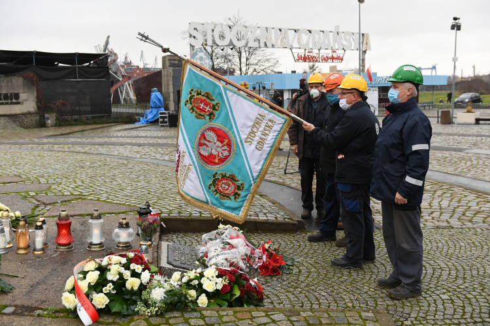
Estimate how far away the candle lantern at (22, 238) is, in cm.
468.4
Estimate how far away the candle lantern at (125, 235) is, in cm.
486.7
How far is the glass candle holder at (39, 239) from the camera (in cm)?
471.1
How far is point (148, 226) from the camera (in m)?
5.043
